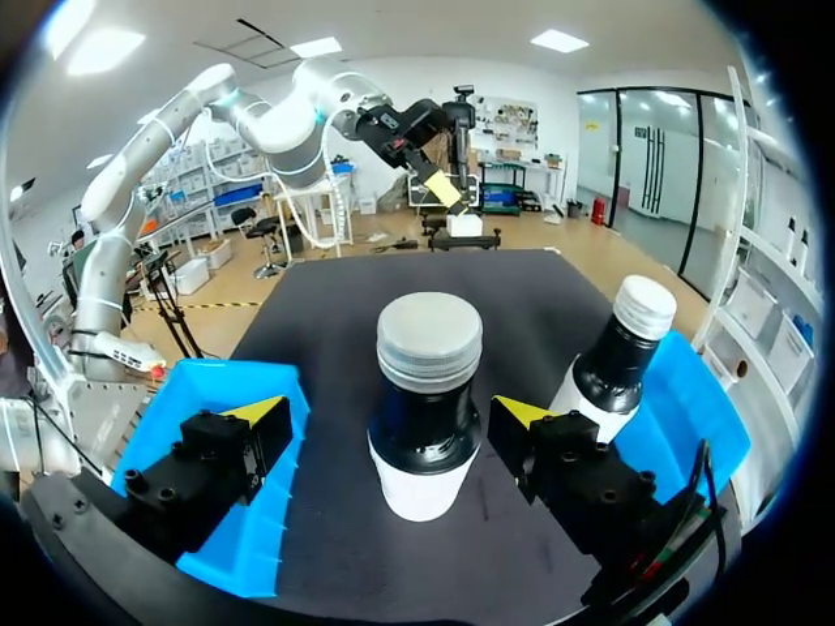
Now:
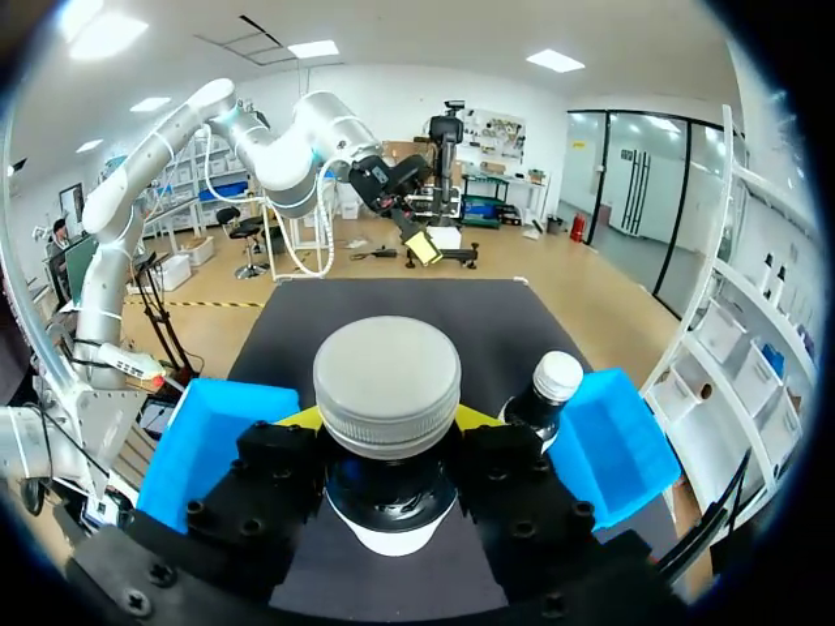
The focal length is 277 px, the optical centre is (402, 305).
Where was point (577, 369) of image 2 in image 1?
[668, 296]
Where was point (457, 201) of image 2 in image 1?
[475, 189]
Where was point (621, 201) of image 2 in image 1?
[639, 181]
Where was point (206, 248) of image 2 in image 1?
[224, 251]
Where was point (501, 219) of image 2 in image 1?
[521, 206]
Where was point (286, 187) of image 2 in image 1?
[288, 147]
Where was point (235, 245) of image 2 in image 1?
[253, 246]
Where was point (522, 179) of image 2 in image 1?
[539, 164]
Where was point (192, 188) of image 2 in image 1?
[206, 194]
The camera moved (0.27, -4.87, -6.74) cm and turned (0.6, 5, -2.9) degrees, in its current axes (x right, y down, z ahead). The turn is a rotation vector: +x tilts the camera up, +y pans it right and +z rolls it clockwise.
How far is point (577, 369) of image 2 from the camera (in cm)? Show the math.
Match in image 1: (668, 296)
Lens distortion: too large to triangulate
Depth ≈ 18.7 cm
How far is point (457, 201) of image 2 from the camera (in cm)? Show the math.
Match in image 1: (475, 189)
Lens distortion: too large to triangulate
Depth ≈ 353.8 cm
